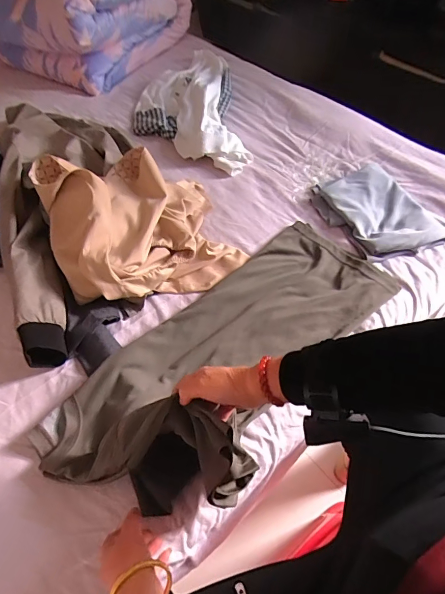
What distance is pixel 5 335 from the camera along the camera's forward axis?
2.265 feet

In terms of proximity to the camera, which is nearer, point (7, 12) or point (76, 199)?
point (76, 199)

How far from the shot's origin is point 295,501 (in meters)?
0.95

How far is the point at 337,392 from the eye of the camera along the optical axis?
381 millimetres

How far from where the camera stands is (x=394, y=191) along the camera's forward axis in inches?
33.92

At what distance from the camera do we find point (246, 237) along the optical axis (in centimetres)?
79.8

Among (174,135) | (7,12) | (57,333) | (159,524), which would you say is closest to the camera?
(159,524)

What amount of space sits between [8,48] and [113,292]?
1079 mm

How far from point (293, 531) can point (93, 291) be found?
0.75 meters

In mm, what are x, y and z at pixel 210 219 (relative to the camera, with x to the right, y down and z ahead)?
(-26, -168, 819)

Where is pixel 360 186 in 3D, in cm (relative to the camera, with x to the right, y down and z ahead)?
(31.1, -24.8, 85.0)

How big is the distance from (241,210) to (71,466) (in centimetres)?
58.8

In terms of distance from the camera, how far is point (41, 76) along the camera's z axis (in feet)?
4.02

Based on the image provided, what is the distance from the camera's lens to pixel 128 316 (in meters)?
0.70

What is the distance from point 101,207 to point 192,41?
0.95m

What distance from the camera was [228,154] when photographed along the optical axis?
92.3 centimetres

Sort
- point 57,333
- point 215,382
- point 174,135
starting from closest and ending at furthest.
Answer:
point 215,382
point 57,333
point 174,135

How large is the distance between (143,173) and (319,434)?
23.34 inches

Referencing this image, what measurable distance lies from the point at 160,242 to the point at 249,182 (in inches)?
11.84

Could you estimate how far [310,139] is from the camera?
1.00 metres

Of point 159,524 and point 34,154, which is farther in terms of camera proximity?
point 34,154

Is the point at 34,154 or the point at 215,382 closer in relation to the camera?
the point at 215,382

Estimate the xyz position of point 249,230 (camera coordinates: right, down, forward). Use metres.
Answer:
(0.058, -0.142, 0.810)
